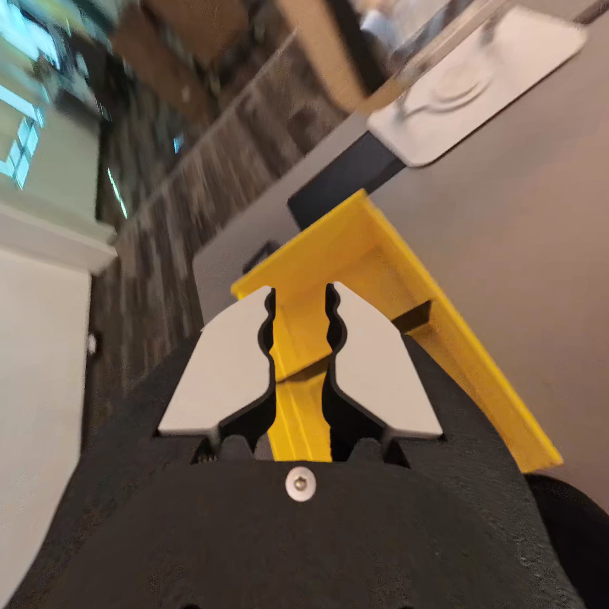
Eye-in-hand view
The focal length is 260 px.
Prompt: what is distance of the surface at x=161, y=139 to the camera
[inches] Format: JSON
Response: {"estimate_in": 116.9}

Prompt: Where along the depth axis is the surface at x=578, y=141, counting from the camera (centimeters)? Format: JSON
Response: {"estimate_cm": 28.1}

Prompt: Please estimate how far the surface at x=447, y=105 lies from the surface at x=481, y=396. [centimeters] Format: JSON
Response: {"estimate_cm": 39.4}

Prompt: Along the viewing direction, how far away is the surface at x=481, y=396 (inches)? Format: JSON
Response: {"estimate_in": 10.3}

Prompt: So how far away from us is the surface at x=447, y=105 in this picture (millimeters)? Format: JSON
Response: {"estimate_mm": 365}

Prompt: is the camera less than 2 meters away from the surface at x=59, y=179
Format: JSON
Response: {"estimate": false}

